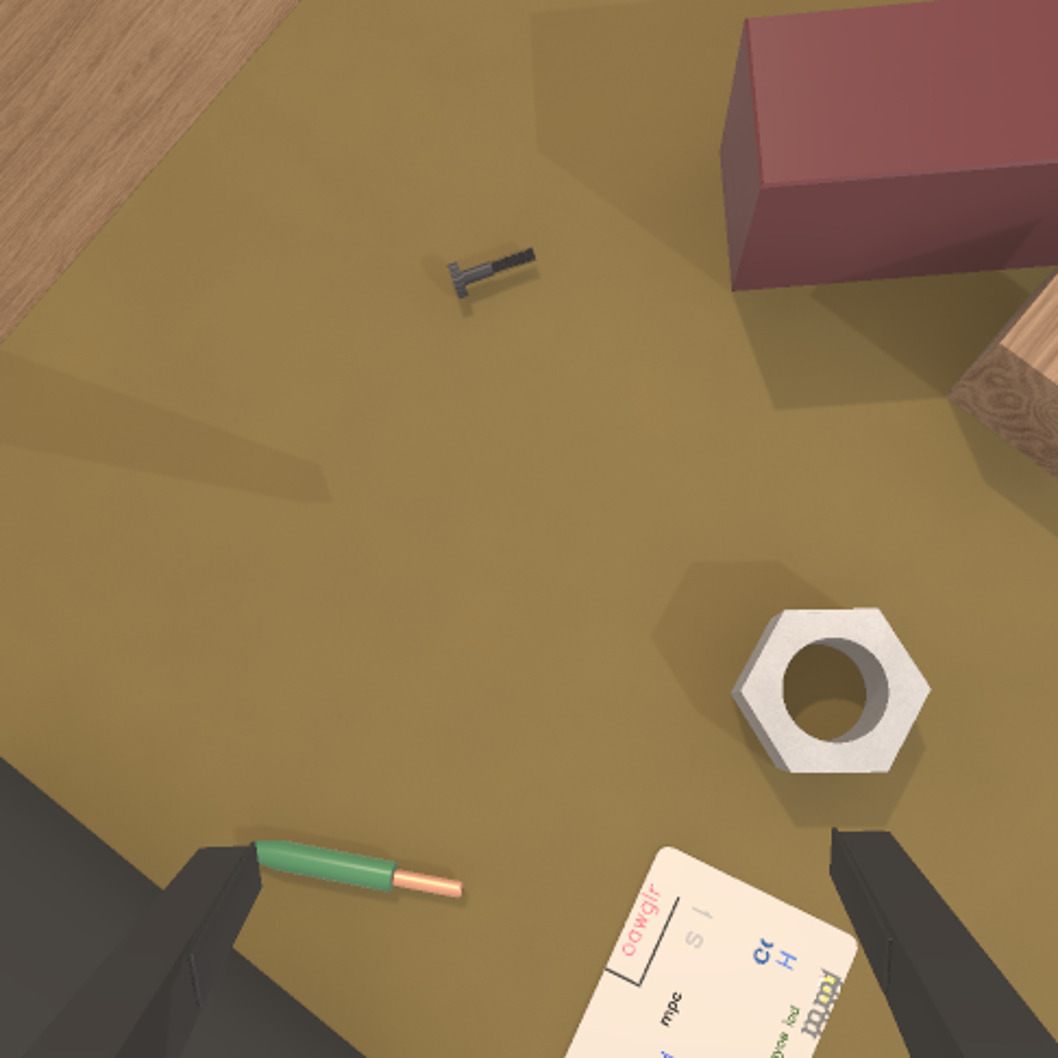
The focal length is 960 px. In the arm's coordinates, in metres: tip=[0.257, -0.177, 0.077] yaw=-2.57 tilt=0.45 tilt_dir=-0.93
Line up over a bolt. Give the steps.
Bolt: at (486, 271)
Spot straight below the gripper: (573, 797)
Error right in the image: about -0.018 m
Error up in the image: about 0.141 m
Image right, in the arm's axes = (cos(yaw), sin(yaw)) = (cos(-2.57), sin(-2.57)) = (-0.841, -0.541)
Image up, in the arm's axes = (-sin(yaw), cos(yaw)) = (0.541, -0.841)
Move = error right * image right + error up * image up = -0.018 * (-0.841, -0.541) + 0.141 * (0.541, -0.841) = (0.091, -0.109) m
Goal = tip + move = (0.257, -0.177) + (0.091, -0.109) = (0.348, -0.286) m
Length of the move = sqrt(0.091^2 + (-0.109)^2) = 0.142 m
Lined up already (within 0.02 m)? 0.142 >= 0.02, so no
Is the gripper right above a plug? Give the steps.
Plug: at (349, 867)
Spot straight below the gripper: (573, 797)
Error right in the image: about -0.057 m
Error up in the image: about -0.016 m
Image right, in the arm's axes = (cos(yaw), sin(yaw)) = (cos(-2.57), sin(-2.57)) = (-0.841, -0.541)
Image up, in the arm's axes = (-sin(yaw), cos(yaw)) = (0.541, -0.841)
Move = error right * image right + error up * image up = -0.057 * (-0.841, -0.541) + (-0.016) * (0.541, -0.841) = (0.039, 0.044) m
Goal = tip + move = (0.257, -0.177) + (0.039, 0.044) = (0.296, -0.133) m
Length of the move = sqrt(0.039^2 + 0.044^2) = 0.059 m
Lined up (within 0.02 m)? 0.059 >= 0.02, so no
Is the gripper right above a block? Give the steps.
Block: at (1000, 131)
Spot straight below the gripper: (573, 797)
Error right in the image: about 0.100 m
Error up in the image: about 0.144 m
Image right, in the arm's axes = (cos(yaw), sin(yaw)) = (cos(-2.57), sin(-2.57)) = (-0.841, -0.541)
Image up, in the arm's axes = (-sin(yaw), cos(yaw)) = (0.541, -0.841)
Move = error right * image right + error up * image up = 0.100 * (-0.841, -0.541) + 0.144 * (0.541, -0.841) = (-0.006, -0.175) m
Goal = tip + move = (0.257, -0.177) + (-0.006, -0.175) = (0.251, -0.352) m
Length of the move = sqrt((-0.006)^2 + (-0.175)^2) = 0.175 m
Lined up (within 0.02 m)? 0.175 >= 0.02, so no
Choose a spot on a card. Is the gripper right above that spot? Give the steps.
Card: at (693, 1032)
Spot straight below the gripper: (573, 797)
Error right in the image: about 0.028 m
Error up in the image: about -0.058 m
Image right, in the arm's axes = (cos(yaw), sin(yaw)) = (cos(-2.57), sin(-2.57)) = (-0.841, -0.541)
Image up, in the arm's axes = (-sin(yaw), cos(yaw)) = (0.541, -0.841)
Move = error right * image right + error up * image up = 0.028 * (-0.841, -0.541) + (-0.058) * (0.541, -0.841) = (-0.055, 0.034) m
Goal = tip + move = (0.257, -0.177) + (-0.055, 0.034) = (0.202, -0.143) m
Length of the move = sqrt((-0.055)^2 + 0.034^2) = 0.065 m
Lined up (within 0.02 m)? 0.065 >= 0.02, so no
